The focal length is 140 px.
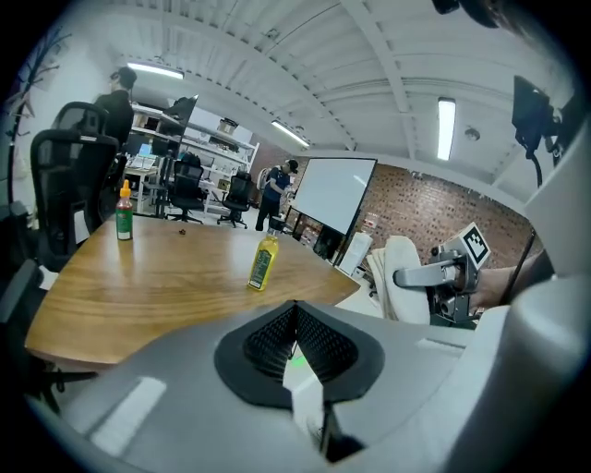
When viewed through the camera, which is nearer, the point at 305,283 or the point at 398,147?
the point at 305,283

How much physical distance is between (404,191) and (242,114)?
4391mm

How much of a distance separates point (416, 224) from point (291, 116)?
377.4 cm

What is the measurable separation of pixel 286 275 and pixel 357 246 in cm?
241.9

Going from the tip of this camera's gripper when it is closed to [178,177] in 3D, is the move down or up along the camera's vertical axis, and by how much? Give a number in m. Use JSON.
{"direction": "up", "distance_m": 0.957}

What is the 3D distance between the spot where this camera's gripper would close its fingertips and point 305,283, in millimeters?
400

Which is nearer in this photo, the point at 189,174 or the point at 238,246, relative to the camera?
the point at 238,246

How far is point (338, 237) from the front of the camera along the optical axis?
2993 mm

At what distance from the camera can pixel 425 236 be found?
2.013 meters

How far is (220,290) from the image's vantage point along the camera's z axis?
310 mm

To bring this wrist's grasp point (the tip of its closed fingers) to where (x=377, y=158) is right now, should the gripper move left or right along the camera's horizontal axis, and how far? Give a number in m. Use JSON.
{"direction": "right", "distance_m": 1.891}

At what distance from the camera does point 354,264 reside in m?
2.573

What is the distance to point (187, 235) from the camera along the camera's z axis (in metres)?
0.473

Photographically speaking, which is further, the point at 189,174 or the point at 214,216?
the point at 214,216

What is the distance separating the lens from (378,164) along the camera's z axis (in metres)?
2.720

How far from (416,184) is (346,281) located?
2.917 m

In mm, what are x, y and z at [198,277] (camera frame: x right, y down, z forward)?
(-254, 116, 313)

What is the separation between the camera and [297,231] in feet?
13.147

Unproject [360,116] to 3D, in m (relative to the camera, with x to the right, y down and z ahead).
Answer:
(1.245, -2.224, 2.044)

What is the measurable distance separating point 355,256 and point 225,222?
282.1cm

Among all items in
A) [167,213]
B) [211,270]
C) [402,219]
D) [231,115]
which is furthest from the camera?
[231,115]

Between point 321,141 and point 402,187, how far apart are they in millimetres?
2760

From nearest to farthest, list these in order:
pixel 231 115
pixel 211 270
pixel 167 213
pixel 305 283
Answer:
pixel 211 270, pixel 305 283, pixel 167 213, pixel 231 115

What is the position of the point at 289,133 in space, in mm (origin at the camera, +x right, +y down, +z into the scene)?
(-137, -2442, 2969)

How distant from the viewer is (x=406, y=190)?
2.302 metres

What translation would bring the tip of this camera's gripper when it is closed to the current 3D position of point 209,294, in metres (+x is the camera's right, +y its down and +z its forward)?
(-0.211, 0.091, 0.174)

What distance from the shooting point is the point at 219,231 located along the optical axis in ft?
2.031
